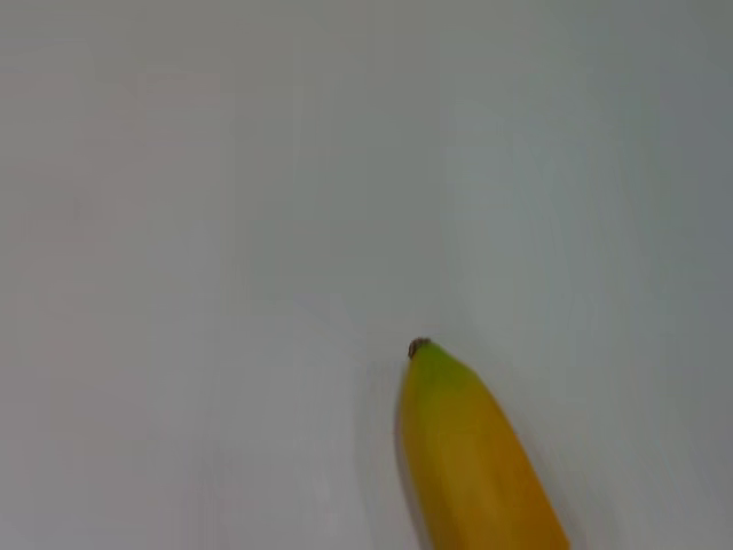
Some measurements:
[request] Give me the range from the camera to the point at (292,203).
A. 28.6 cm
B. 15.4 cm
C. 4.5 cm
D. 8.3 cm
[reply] A
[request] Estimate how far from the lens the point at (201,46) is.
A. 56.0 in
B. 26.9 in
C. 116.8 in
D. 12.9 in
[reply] D
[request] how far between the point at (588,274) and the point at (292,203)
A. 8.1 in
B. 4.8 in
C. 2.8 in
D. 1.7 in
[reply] B
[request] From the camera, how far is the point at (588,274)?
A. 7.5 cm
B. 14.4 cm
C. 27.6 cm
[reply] C
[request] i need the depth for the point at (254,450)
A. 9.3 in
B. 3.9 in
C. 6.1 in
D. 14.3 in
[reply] A
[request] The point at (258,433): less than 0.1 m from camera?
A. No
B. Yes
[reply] A
